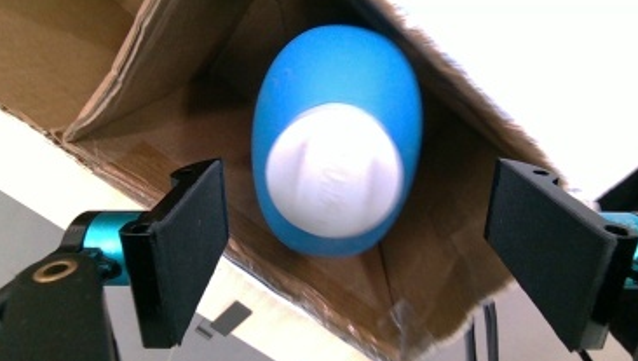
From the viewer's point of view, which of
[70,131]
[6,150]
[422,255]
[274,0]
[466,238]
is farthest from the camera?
[6,150]

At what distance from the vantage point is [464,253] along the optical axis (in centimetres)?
16.9

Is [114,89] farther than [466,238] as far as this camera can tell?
No

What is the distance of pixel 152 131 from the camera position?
0.492 feet

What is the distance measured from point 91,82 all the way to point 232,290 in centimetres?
25.6

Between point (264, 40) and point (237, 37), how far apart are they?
1.7 centimetres

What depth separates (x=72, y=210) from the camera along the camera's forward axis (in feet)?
1.069

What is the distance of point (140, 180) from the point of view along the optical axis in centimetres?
11.8

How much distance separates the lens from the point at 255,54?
254 millimetres

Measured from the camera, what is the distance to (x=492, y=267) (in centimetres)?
15.0

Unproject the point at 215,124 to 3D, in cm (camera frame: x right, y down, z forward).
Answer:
(-5.5, -3.0, 20.1)

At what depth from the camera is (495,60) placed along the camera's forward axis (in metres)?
0.263

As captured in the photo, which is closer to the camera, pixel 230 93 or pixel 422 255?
pixel 422 255

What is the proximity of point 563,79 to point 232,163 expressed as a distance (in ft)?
0.791

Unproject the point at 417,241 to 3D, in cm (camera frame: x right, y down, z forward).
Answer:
(5.4, 3.3, 20.5)

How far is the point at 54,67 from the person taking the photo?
137 mm

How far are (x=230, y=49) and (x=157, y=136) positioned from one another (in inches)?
4.93

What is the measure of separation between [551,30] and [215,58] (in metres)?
0.228

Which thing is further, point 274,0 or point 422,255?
point 274,0

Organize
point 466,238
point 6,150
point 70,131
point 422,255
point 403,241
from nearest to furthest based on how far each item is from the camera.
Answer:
1. point 70,131
2. point 466,238
3. point 422,255
4. point 403,241
5. point 6,150

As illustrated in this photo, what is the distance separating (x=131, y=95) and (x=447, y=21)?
8.30 inches

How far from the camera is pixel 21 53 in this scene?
0.130 m

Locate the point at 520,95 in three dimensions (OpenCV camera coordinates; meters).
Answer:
(0.147, -0.062, 0.272)
